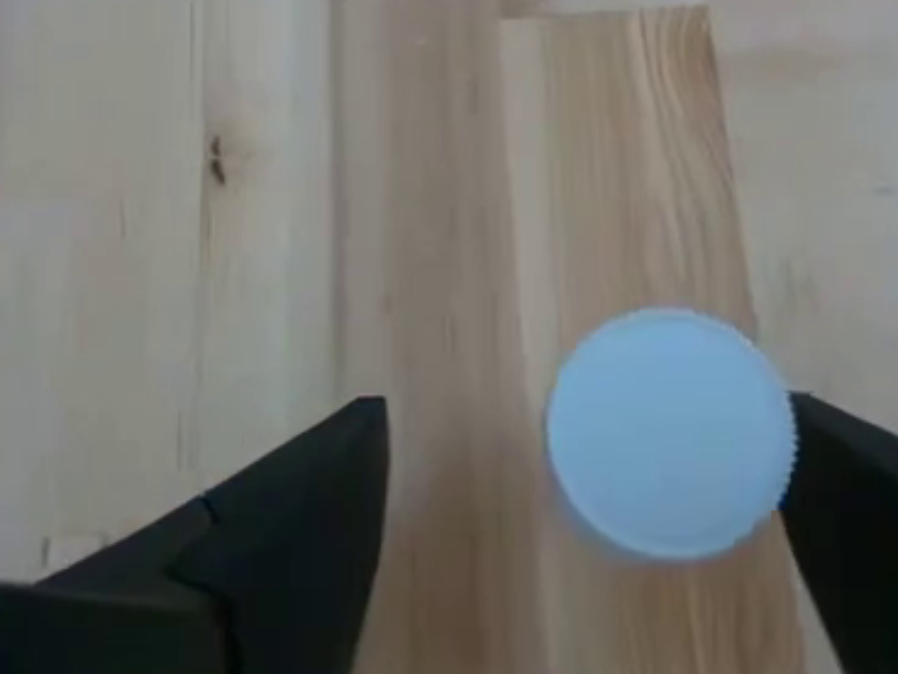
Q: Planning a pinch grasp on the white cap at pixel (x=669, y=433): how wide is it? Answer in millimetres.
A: 26 millimetres
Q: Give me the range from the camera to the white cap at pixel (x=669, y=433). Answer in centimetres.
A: 8.1 centimetres
